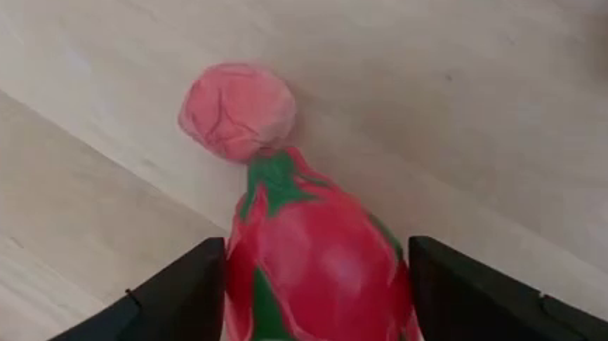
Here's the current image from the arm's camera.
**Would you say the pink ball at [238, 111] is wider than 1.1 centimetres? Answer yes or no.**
yes

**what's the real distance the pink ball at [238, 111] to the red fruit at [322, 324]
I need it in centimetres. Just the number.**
5.4

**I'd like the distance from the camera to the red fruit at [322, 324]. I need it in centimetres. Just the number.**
9.1

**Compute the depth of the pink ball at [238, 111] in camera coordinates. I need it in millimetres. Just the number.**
113

